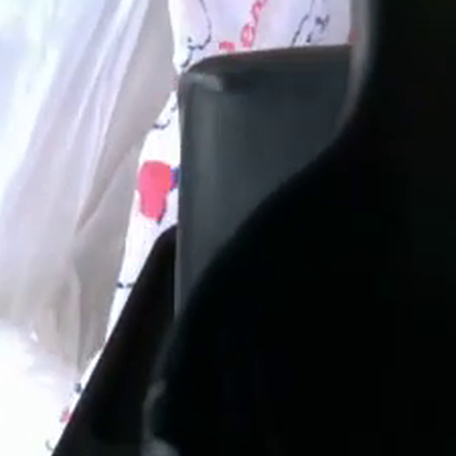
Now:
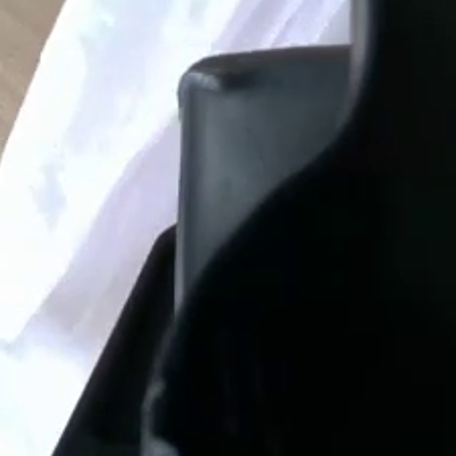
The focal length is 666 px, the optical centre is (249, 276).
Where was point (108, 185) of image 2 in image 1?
[2, 203]
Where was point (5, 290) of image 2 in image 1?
out of view
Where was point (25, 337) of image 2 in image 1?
out of view
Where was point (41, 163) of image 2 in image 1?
out of view
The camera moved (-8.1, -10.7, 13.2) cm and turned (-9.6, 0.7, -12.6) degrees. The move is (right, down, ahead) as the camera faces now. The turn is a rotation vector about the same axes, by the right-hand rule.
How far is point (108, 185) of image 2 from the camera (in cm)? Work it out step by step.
Match in image 1: (2, 203)
Lens distortion: small
Corrected for the turn = (2, 203) rotated by (9.6, -0.7, 12.6) degrees = (18, 31)
Parallax in y = 31 - 185 = -154 px
Pixels from centre = 31 - 276 = -245 px
Depth = (focal length * move down - pixels from centre * move ahead) / parallax = (666 * (-10.7) - (-245) * 13.2) / (-154) = (-7126.2 - (-3234)) / (-154) = -3892.2 / (-154) = 25.3 cm
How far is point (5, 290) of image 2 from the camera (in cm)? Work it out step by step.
Match in image 1: out of view, so can't triangulate
Estimated depth: about 26.0 cm
